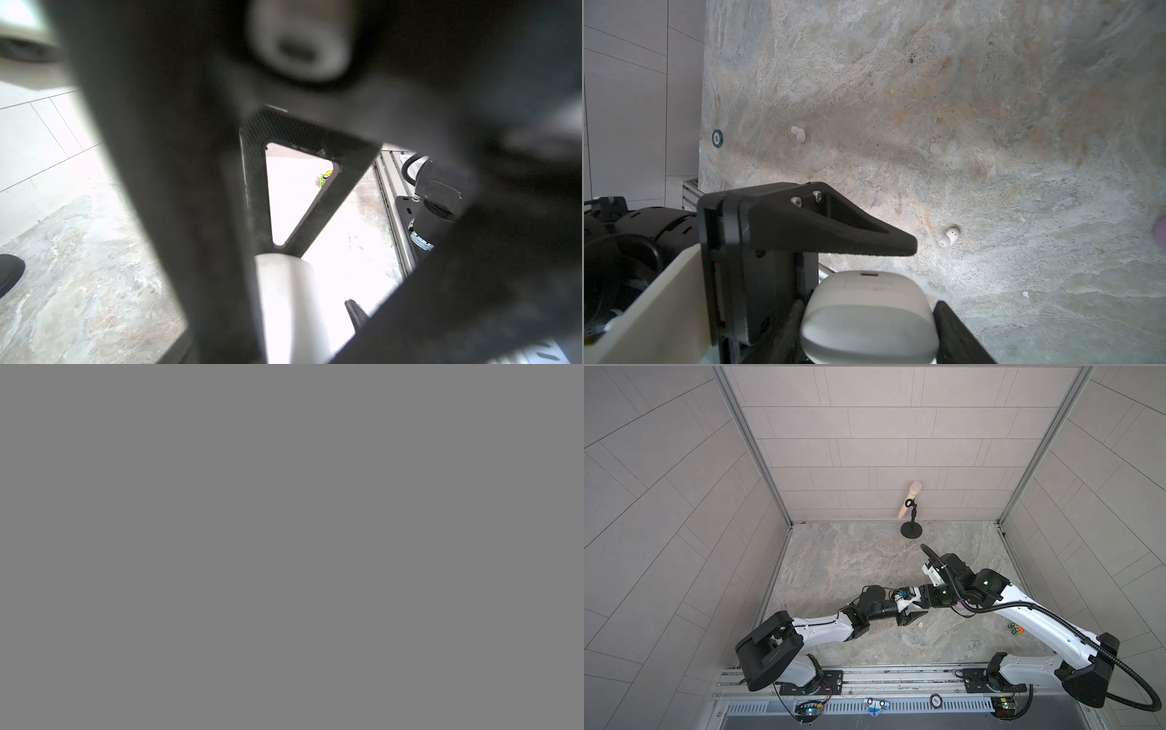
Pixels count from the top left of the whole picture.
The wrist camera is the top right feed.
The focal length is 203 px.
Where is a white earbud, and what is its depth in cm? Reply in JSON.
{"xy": [949, 236], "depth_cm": 25.2}
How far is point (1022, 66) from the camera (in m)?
0.21
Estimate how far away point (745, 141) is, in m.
0.44
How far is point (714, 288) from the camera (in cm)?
10.1
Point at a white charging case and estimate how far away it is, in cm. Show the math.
Pixel: (867, 327)
Edges: (803, 317), (933, 317)
Apparent span = 933 - 803 = 130 px
True span ≈ 5.2 cm
Distance = focal length × true span / apparent span = 203 × 5.2 / 130 = 8.1 cm
